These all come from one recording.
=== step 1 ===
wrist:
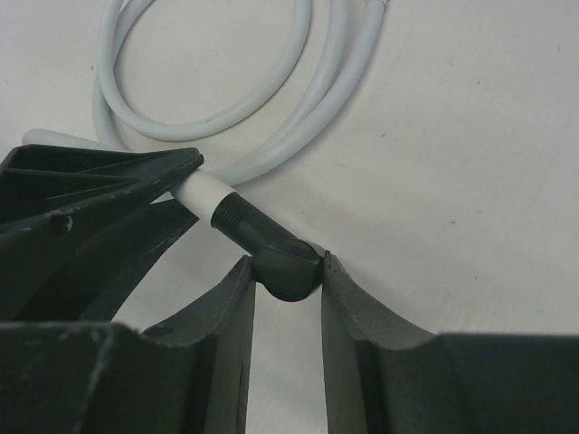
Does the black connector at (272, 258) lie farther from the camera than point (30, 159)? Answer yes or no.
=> no
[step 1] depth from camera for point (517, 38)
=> 23.9 centimetres
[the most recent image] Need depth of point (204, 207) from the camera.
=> 17.1 centimetres
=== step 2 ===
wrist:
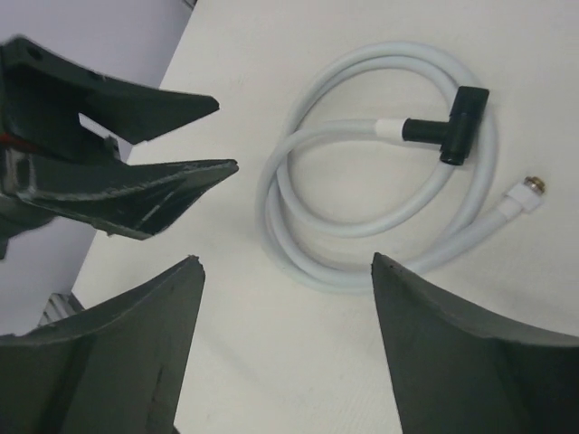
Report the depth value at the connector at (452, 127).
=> 29.8 centimetres
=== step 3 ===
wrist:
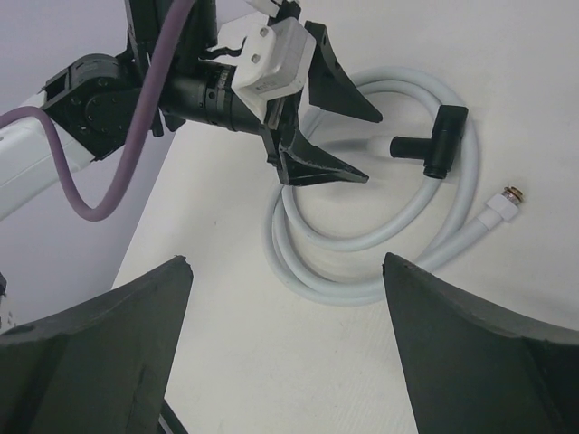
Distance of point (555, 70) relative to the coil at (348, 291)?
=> 26.7 centimetres
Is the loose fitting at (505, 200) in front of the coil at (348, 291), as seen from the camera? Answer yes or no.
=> yes
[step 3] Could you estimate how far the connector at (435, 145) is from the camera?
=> 31.4 centimetres
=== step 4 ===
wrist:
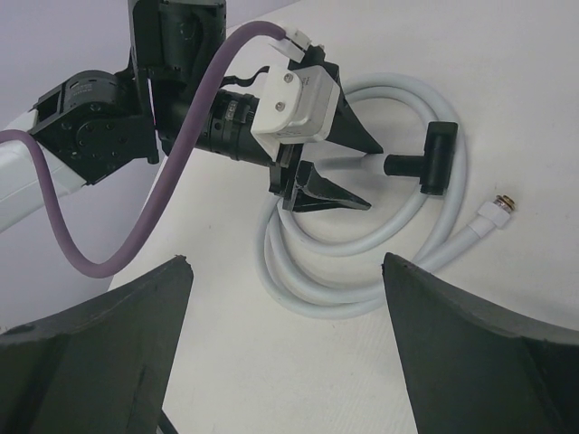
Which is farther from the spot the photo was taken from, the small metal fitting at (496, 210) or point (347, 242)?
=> point (347, 242)
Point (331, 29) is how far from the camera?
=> 53.2 centimetres
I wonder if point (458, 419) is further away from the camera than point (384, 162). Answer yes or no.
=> no
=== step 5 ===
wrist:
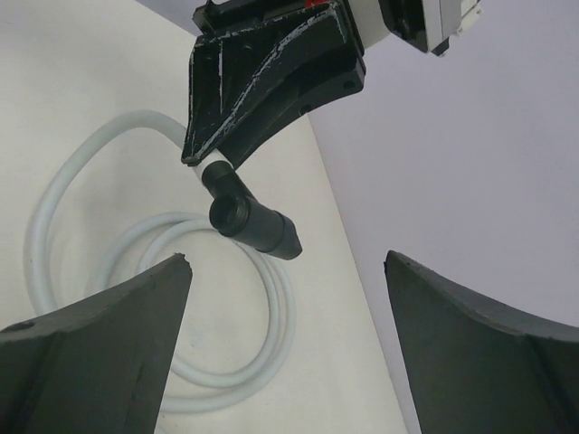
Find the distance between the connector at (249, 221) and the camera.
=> 18.1 centimetres
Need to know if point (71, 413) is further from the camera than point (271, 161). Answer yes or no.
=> no
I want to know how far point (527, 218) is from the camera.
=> 53.4 centimetres
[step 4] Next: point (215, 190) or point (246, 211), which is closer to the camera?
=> point (246, 211)
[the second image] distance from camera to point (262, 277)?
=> 41.9 centimetres
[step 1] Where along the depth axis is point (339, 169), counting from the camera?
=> 25.6 centimetres
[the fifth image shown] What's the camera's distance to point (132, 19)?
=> 60.7 centimetres
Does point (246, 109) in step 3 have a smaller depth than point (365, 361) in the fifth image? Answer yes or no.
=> yes
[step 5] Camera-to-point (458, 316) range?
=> 8.6 centimetres
